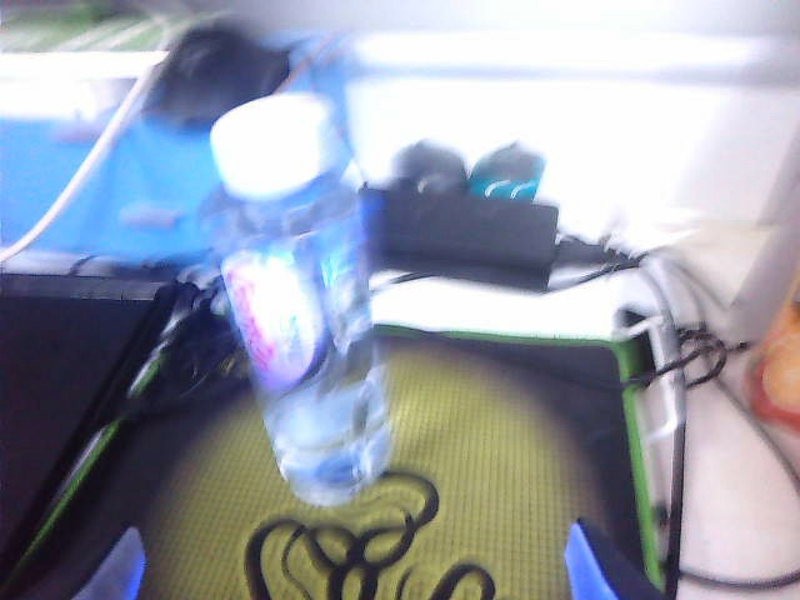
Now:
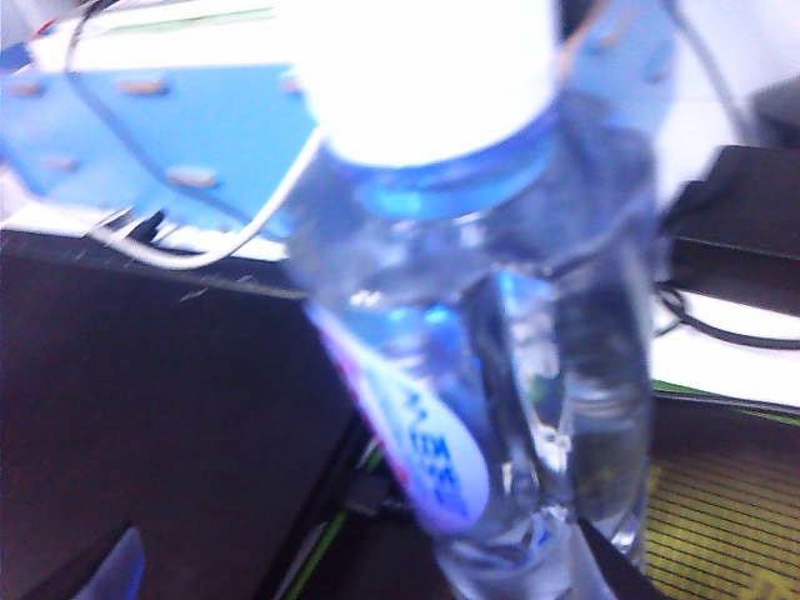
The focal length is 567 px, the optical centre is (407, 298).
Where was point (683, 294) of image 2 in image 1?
hidden
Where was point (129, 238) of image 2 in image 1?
out of view
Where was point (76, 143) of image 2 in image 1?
out of view
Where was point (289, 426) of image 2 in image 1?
[69, 375]
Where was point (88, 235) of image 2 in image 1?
out of view
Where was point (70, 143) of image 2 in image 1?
out of view
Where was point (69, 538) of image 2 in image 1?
out of view
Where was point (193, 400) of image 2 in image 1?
out of view
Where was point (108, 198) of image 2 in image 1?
out of view
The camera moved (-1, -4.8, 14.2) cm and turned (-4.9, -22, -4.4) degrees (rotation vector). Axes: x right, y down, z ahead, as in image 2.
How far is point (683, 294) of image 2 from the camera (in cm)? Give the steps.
In image 1: hidden, so can't triangulate
Estimated depth ≈ 24.7 cm
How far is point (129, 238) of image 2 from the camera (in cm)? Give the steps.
In image 1: out of view, so can't triangulate
Estimated depth ≈ 38.1 cm
